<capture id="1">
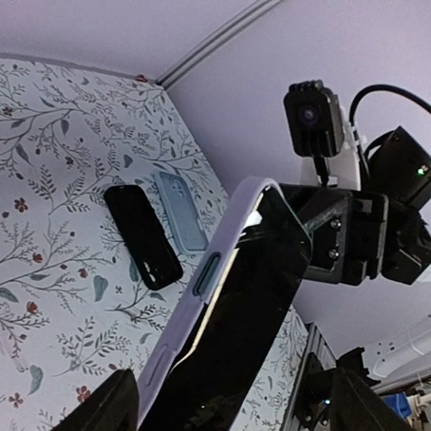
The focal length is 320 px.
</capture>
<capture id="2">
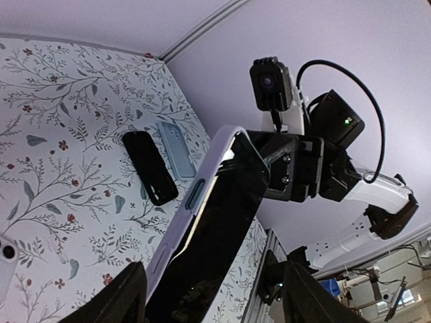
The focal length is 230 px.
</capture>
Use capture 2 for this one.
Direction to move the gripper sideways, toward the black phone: left.
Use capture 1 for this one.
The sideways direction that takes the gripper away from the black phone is right.
